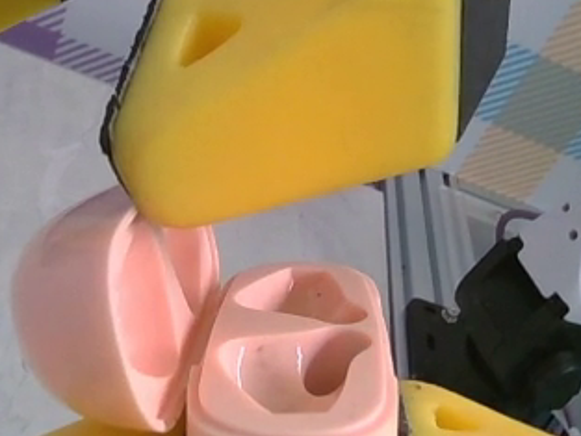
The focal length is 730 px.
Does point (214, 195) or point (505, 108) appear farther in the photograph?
point (505, 108)

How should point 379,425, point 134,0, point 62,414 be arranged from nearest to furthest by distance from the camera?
1. point 379,425
2. point 62,414
3. point 134,0

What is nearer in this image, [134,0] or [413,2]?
[413,2]

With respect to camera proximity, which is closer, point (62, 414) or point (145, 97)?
point (145, 97)

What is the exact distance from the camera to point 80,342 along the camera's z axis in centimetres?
6.8

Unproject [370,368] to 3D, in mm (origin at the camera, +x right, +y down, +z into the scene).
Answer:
(8, 14, 71)

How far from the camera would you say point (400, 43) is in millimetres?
67

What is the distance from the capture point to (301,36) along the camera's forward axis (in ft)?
0.20

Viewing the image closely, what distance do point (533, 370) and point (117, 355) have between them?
16.17 inches

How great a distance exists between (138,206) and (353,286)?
0.092 feet

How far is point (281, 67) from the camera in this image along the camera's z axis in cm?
6.4

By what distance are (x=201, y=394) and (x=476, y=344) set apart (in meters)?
0.42

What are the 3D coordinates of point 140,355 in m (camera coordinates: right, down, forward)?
(-0.014, 0.013, 0.069)

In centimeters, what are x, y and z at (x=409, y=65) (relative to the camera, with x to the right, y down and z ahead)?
(1.2, -1.5, 7.0)

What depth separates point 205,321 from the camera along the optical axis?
0.08 meters

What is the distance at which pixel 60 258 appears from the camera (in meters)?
0.07

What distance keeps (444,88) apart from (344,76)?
0.043 feet

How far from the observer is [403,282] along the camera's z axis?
2.057ft

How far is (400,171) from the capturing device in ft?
0.27

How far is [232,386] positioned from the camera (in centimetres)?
6.8

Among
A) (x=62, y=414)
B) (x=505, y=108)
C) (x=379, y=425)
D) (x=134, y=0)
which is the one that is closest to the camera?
(x=379, y=425)

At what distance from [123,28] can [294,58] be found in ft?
2.26

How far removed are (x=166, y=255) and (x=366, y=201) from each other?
0.62 m
